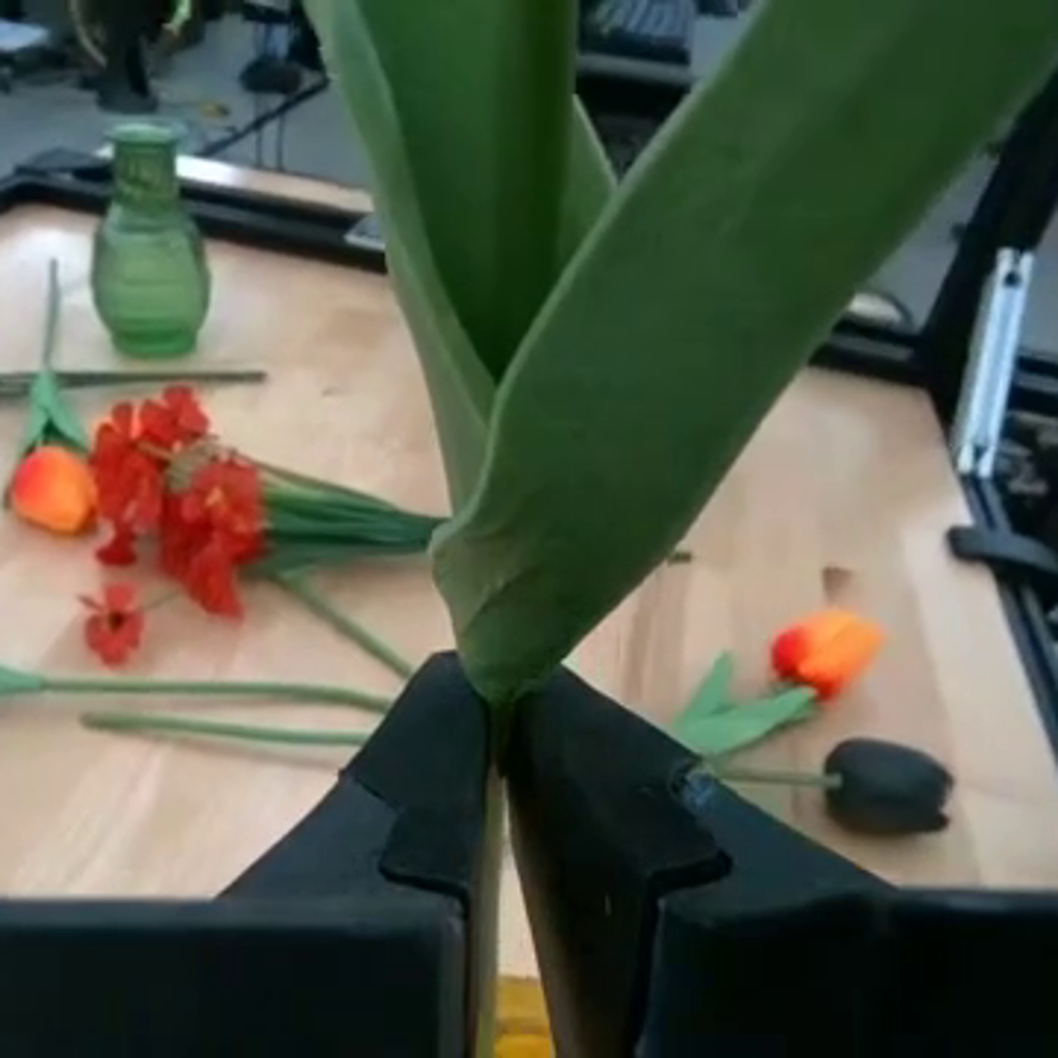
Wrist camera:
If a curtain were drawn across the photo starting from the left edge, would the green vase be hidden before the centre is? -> Yes
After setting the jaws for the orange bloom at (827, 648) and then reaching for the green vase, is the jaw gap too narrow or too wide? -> Too narrow
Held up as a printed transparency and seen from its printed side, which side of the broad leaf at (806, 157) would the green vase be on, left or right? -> Left
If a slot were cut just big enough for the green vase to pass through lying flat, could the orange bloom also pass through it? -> Yes
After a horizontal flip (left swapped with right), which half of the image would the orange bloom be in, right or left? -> Left
